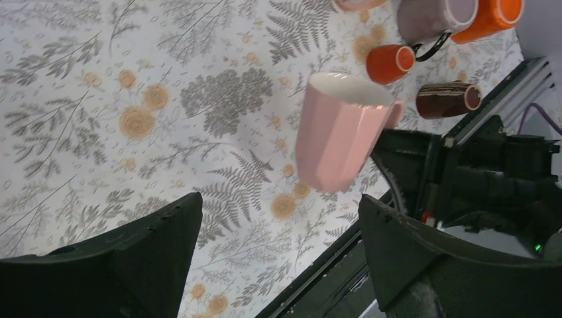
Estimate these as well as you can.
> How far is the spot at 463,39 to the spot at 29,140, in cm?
70.2 centimetres.
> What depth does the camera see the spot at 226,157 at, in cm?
40.7 centimetres.
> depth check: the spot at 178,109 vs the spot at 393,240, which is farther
The spot at 178,109.
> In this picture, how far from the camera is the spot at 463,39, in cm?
53.8 centimetres.
